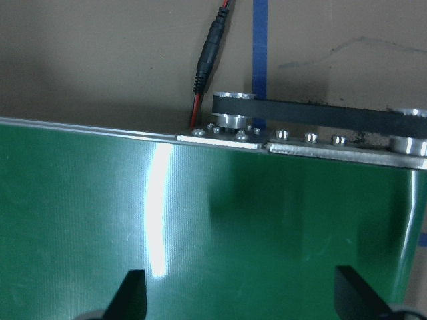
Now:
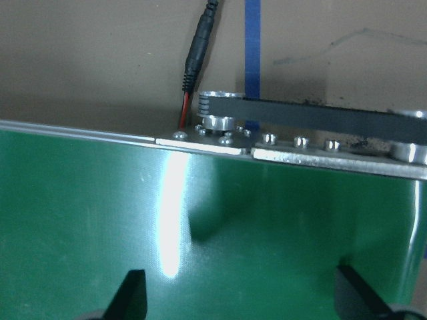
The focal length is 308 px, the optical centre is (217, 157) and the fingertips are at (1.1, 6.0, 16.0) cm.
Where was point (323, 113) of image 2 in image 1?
[330, 112]
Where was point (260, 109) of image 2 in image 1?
[272, 108]
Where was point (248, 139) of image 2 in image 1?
[258, 136]
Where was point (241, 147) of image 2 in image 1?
[257, 142]
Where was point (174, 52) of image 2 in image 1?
[185, 56]
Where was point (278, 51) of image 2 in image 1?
[283, 56]
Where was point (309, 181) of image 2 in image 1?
[319, 171]
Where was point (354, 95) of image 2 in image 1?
[353, 96]
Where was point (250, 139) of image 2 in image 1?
[260, 136]
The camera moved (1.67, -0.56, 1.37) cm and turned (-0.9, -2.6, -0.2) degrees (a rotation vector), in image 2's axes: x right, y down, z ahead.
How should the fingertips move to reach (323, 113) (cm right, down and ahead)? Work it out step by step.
In image 1: (330, 112)
Lens distortion: small
With the camera's turn undone = (330, 112) rotated by (0.9, 2.6, 0.2) degrees = (347, 107)
Disparity in x = 347 - 323 = 24 px
Pixels from centre = 347 - 217 = 130 px
Depth = (focal length × move right - pixels from centre × move ahead) / disparity = (308 × 1.67 - 130 × 1.37) / 24 = (514.36 - 178.1) / 24 = 336.26 / 24 = 14.0 cm
Right of the camera = (x - centre x) × depth / focal length = (323 - 217) × 14.0 / 308 = 4.8 cm
Down from the camera = (y - centre y) × depth / focal length = (113 - 157) × 14.0 / 308 = -2.0 cm
From the fingertips = (right, down, depth) - fingertips = (4.8, -2.0, 14.0) - (1.1, 6.0, 16.0) = (3.7, -8.0, -2.0) cm
Between the fingers? no
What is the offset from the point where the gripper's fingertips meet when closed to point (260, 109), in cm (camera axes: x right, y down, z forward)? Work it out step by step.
In image 1: (272, 108)
Lens distortion: small
With the camera's turn undone = (272, 108) rotated by (0.9, 2.6, 0.2) degrees = (287, 103)
Disparity in x = 287 - 260 = 27 px
Pixels from centre = 287 - 217 = 70 px
Depth = (focal length × move right - pixels from centre × move ahead) / disparity = (308 × 1.67 - 70 × 1.37) / 27 = (514.36 - 95.9) / 27 = 418.46 / 27 = 15.5 cm
Right of the camera = (x - centre x) × depth / focal length = (260 - 217) × 15.5 / 308 = 2.2 cm
Down from the camera = (y - centre y) × depth / focal length = (109 - 157) × 15.5 / 308 = -2.4 cm
From the fingertips = (right, down, depth) - fingertips = (2.2, -2.4, 15.5) - (1.1, 6.0, 16.0) = (1.1, -8.4, -0.5) cm
Between the fingers? no
